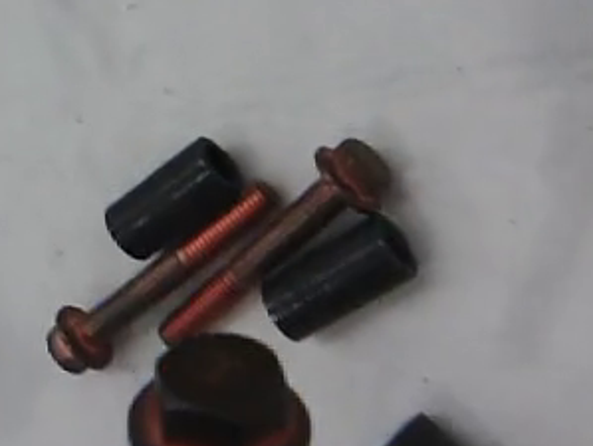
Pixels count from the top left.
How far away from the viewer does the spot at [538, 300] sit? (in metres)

0.219

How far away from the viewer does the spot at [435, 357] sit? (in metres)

0.227

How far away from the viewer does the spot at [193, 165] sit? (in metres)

0.232

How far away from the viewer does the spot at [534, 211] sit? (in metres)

0.218

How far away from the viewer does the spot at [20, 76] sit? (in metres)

0.266

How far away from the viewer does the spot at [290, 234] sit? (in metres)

0.229

